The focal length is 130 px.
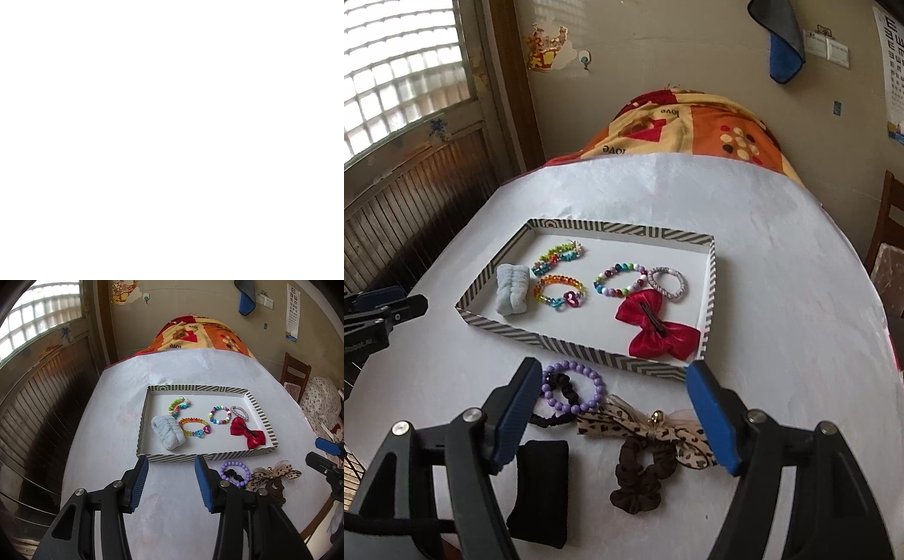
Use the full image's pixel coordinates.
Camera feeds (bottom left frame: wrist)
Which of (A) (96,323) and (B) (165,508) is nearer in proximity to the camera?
(B) (165,508)

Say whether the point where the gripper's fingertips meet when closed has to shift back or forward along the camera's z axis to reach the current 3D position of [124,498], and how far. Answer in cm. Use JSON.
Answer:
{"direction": "back", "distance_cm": 6.3}

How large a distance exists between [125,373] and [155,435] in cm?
30.5

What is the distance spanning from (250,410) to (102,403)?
1.574 ft

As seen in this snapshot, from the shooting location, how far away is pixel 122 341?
2.253 feet

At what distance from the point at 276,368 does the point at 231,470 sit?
1134 mm

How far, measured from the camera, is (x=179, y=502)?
0.701ft

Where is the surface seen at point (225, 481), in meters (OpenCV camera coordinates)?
(0.036, 0.038, 0.078)

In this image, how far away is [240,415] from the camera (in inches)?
13.22

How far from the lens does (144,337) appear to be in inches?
27.05

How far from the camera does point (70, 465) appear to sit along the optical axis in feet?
0.807

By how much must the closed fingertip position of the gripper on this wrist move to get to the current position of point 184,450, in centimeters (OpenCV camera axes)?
(2.9, 2.3, 15.3)

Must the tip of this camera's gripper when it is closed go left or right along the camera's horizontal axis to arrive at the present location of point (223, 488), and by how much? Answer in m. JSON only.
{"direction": "right", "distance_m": 0.033}

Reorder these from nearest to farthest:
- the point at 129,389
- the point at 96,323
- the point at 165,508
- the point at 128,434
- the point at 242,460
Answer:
1. the point at 165,508
2. the point at 242,460
3. the point at 128,434
4. the point at 129,389
5. the point at 96,323

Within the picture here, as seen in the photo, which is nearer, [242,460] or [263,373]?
[242,460]

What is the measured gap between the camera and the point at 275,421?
344mm

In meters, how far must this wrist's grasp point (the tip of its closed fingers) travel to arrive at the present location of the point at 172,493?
0.134

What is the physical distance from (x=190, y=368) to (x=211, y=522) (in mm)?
477

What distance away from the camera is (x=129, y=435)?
0.311m

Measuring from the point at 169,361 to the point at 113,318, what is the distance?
0.541 metres

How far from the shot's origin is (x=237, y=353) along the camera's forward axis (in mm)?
513

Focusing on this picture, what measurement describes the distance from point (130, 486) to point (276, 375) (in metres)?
1.353

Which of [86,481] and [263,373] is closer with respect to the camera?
[86,481]

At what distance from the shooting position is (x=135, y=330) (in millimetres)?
641

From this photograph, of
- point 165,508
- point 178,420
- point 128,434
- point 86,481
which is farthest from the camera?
point 178,420

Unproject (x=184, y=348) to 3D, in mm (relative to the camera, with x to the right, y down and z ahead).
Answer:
(54, -334, 510)

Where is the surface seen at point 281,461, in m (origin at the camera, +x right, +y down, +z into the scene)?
(0.287, 0.096, 0.246)
